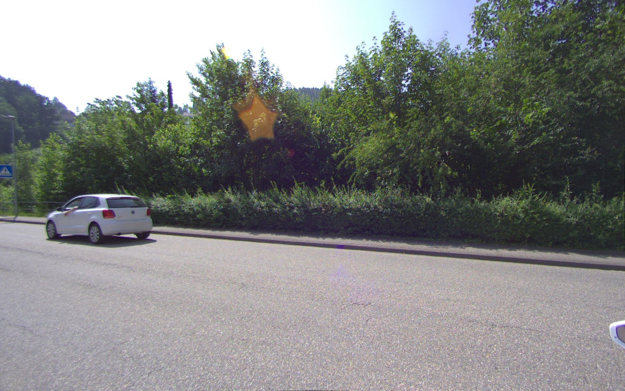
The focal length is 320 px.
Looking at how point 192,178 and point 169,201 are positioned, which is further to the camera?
point 192,178

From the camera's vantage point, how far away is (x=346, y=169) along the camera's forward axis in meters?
13.4

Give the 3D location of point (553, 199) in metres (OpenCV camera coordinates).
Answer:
(6.85, 0.05, 9.21)

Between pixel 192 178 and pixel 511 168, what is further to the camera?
pixel 192 178

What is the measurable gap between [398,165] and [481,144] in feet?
8.03

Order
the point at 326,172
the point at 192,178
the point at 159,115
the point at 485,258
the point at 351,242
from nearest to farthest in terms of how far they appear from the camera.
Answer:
the point at 485,258 < the point at 351,242 < the point at 326,172 < the point at 192,178 < the point at 159,115

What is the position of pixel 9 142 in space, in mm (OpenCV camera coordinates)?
(-22165, -3844, 23295)

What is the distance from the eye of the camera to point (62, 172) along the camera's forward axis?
20020mm

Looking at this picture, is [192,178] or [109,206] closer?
[109,206]

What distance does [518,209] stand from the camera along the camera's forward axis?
7.97 metres

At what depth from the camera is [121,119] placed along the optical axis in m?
17.6

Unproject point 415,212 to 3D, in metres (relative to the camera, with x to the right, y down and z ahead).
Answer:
(2.90, 0.41, 9.25)

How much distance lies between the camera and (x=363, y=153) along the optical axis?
32.8 ft

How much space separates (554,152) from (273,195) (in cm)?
927

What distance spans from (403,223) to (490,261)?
3110 millimetres

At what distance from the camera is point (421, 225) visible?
9270 millimetres

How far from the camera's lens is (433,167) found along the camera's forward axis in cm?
965

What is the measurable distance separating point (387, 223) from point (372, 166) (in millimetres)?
3907

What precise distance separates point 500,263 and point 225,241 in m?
7.15

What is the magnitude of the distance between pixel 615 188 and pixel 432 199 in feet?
17.2

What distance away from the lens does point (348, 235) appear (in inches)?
388

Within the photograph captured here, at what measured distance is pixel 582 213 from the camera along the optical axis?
7488 millimetres

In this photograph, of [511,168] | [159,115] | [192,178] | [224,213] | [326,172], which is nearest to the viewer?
[511,168]
